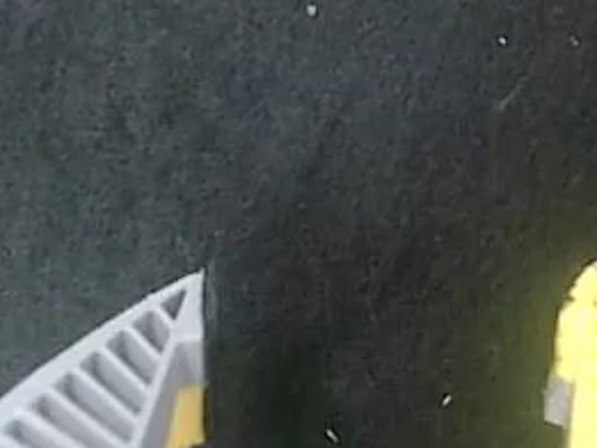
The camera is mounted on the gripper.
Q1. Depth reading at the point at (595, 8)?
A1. 15.1 cm

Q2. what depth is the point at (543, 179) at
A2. 15.0 cm

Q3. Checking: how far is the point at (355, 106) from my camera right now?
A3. 14.8 cm

